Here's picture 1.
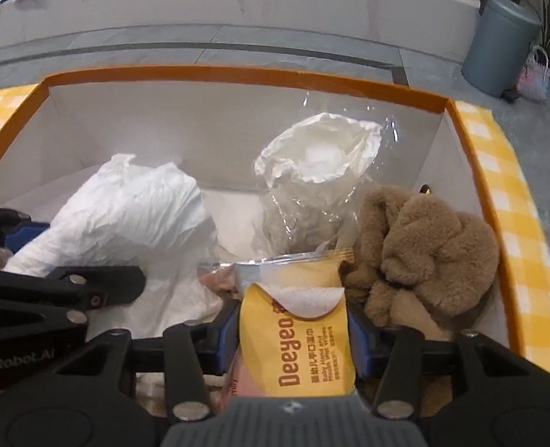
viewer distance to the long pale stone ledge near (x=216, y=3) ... 128.5 centimeters.
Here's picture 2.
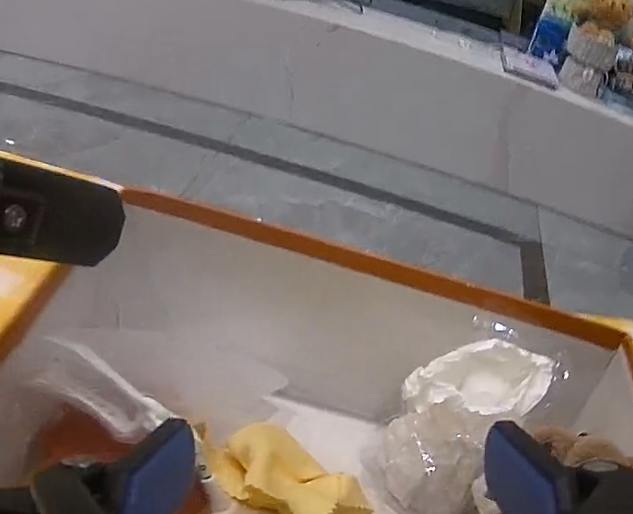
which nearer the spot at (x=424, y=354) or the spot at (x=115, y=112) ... The spot at (x=424, y=354).
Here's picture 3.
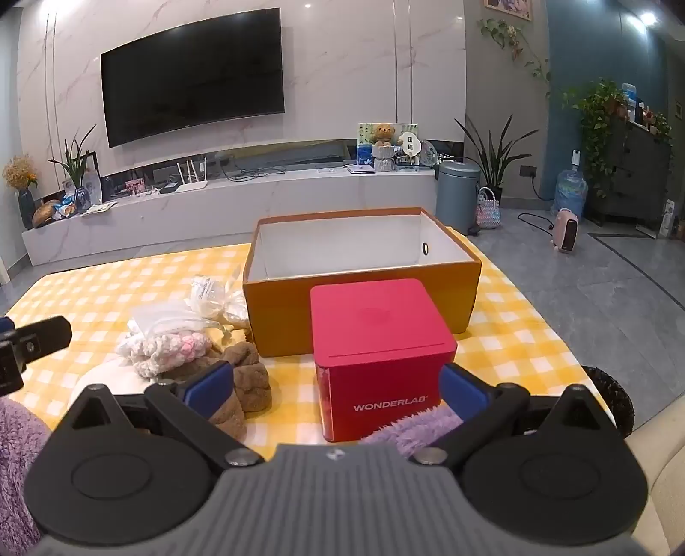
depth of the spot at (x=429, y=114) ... 178.7 centimeters.
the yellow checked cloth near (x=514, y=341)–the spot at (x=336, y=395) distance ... 30.5 centimeters.
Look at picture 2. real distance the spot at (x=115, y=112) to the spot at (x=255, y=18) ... 41.9 centimeters.
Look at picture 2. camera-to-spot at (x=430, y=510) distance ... 33.1 centimeters.
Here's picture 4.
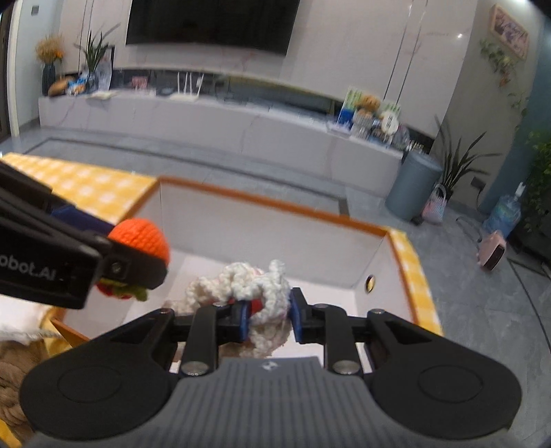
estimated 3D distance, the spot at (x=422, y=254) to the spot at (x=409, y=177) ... 44.9 centimeters.
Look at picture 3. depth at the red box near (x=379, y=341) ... 27.2 centimeters.
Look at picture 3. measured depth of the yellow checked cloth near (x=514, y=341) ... 42.0 centimeters.
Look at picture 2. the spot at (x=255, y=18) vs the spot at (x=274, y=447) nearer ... The spot at (x=274, y=447).
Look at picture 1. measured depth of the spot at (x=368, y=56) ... 124.4 centimeters.
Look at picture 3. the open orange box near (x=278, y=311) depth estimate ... 37.3 centimeters.
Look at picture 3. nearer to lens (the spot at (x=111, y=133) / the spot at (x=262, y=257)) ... The spot at (x=262, y=257).
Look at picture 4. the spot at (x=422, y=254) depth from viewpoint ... 120.9 centimeters.
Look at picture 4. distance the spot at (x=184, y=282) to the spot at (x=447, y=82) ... 193.7 centimeters.
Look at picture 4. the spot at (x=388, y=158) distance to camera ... 145.6 centimeters.
